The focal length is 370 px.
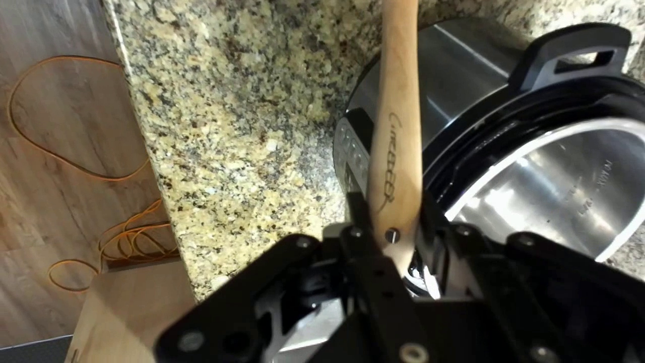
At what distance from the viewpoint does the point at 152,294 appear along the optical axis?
1416 mm

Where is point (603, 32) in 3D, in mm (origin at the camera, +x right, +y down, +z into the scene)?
(167, -90, 222)

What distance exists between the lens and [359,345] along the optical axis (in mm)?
82

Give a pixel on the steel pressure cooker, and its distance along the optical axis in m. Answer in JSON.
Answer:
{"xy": [464, 65], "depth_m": 0.283}

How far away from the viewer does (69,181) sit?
1331 millimetres

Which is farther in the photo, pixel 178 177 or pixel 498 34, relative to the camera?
pixel 178 177

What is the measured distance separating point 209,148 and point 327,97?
5.70 inches

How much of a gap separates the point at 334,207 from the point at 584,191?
0.284 meters

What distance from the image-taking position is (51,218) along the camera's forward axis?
1401 mm

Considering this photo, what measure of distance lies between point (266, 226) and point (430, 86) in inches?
11.92

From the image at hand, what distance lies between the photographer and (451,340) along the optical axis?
8.3 cm

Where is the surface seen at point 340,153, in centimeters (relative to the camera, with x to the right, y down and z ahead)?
(1.6, -2.8, 36.2)

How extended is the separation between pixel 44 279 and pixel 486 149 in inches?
74.82

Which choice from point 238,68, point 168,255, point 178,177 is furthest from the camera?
point 168,255

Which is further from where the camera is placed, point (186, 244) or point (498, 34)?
point (186, 244)

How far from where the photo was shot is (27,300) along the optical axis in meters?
1.612

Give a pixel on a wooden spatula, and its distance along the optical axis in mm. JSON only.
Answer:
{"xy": [395, 116], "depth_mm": 158}

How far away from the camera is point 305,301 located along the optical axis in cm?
12.1

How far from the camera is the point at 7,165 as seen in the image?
124.7cm
